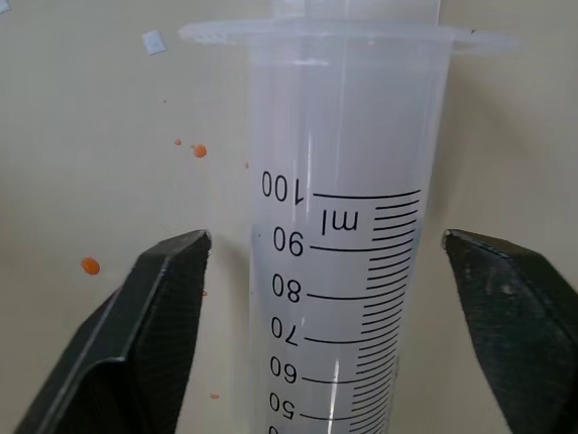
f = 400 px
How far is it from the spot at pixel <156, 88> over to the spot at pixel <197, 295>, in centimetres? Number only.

5.3

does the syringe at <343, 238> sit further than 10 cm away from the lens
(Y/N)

N

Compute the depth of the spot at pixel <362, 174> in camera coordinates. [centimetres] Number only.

7.8

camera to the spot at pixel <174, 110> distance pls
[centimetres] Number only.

10.2

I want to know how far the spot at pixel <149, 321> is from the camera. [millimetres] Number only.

63

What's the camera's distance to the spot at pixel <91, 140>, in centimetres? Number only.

10.3

